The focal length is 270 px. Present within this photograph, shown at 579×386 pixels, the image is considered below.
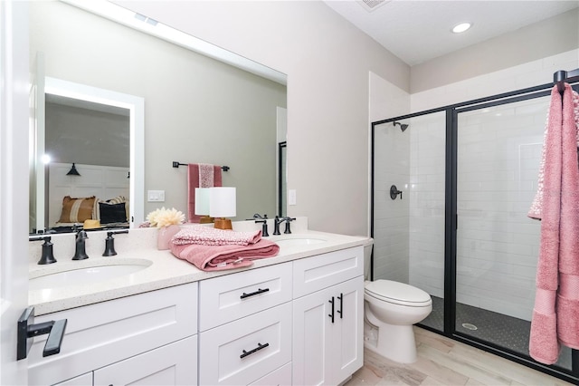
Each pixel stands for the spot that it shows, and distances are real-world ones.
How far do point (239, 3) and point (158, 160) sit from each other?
3.38 ft

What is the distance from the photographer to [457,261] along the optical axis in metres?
2.27

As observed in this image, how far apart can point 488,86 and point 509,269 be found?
1.65m

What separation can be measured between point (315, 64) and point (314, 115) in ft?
1.24

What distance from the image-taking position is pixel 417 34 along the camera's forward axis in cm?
248

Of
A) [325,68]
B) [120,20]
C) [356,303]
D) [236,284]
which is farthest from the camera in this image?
[325,68]

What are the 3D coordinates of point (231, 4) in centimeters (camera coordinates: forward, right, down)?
(155, -33, -107)

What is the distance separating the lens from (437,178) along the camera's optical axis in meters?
2.59

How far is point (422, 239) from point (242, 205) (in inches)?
78.5

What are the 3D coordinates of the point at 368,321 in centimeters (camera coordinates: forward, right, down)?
(202, 58, 95)

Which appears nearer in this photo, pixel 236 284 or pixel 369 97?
pixel 236 284

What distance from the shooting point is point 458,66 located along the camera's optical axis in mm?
2732

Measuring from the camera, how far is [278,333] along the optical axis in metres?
1.16

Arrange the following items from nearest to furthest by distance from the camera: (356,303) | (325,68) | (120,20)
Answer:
(120,20)
(356,303)
(325,68)

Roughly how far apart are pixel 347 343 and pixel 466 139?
193cm

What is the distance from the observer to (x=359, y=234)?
243cm

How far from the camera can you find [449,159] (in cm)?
225

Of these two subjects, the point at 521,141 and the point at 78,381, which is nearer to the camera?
the point at 78,381

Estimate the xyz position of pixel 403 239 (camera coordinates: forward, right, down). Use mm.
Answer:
(2842, 1179, 484)

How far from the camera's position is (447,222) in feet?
7.41

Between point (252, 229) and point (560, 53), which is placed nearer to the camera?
point (252, 229)

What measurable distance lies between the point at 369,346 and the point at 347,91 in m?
2.01

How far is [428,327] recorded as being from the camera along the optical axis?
2.31 meters
